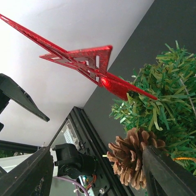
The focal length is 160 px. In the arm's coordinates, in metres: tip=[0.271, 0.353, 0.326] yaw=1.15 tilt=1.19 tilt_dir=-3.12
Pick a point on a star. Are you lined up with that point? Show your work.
Star: at (87, 65)
Spot straight below the gripper: (125, 159)
Error right in the image ~ 0.017 m (measured parallel to the ground, though from here the point appears left of the landing spot)
Error up in the image ~ 0.043 m
Image right, in the arm's axes = (cos(yaw), sin(yaw)) = (cos(1.15), sin(1.15)) = (0.408, 0.913)
Image up, in the arm's axes = (-sin(yaw), cos(yaw)) = (-0.913, 0.408)
Move = error right * image right + error up * image up = 0.017 * (0.408, 0.913) + 0.043 * (-0.913, 0.408) = (-0.032, 0.033) m
Goal = tip + move = (0.271, 0.353) + (-0.032, 0.033) = (0.239, 0.386) m
Length of the move = sqrt((-0.032)**2 + 0.033**2) = 0.046 m
Lined up (within 0.02 m)? 0.046 >= 0.02, so no
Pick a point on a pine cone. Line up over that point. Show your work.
Pine cone: at (132, 157)
Spot straight below the gripper: (125, 159)
Error right in the image ~ 0.005 m
Error up in the image ~ 0.000 m
Image right, in the arm's axes = (cos(yaw), sin(yaw)) = (cos(1.15), sin(1.15)) = (0.408, 0.913)
Image up, in the arm's axes = (-sin(yaw), cos(yaw)) = (-0.913, 0.408)
Move = error right * image right + error up * image up = 0.005 * (0.408, 0.913) + 0.000 * (-0.913, 0.408) = (0.002, 0.005) m
Goal = tip + move = (0.271, 0.353) + (0.002, 0.005) = (0.273, 0.358) m
Length of the move = sqrt(0.002**2 + 0.005**2) = 0.005 m
Lined up already (within 0.02 m)? 0.005 < 0.02, so yes
